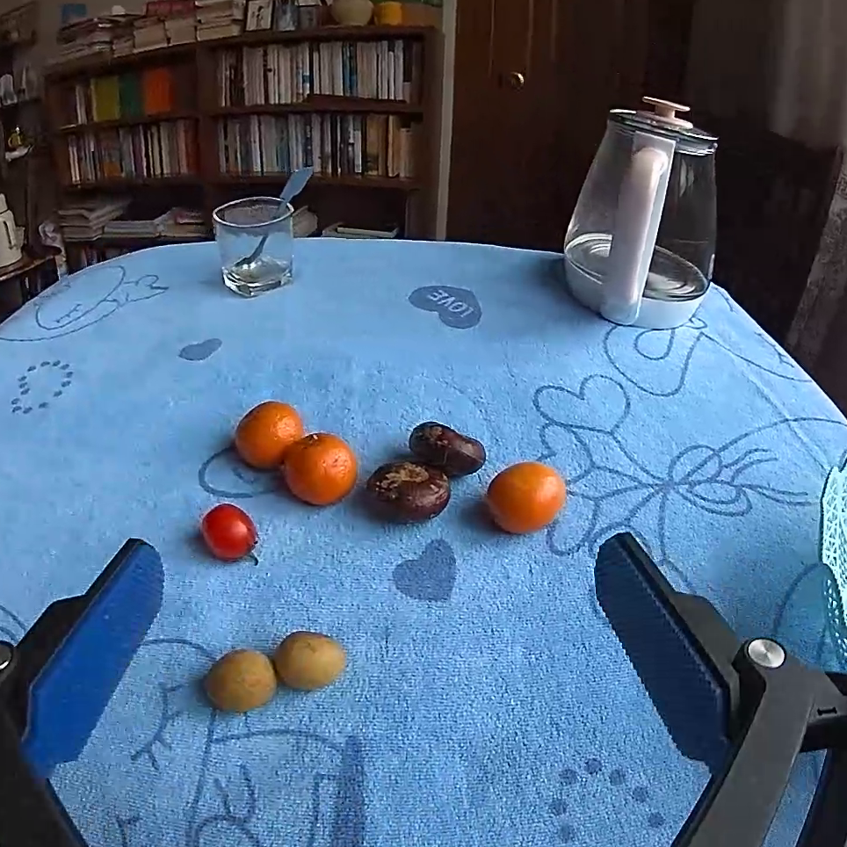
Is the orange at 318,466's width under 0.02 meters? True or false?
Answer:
False.
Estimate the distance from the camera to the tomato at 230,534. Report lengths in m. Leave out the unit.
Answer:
0.243
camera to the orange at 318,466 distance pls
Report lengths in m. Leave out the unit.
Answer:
0.273
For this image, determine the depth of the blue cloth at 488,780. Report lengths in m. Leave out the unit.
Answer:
0.165
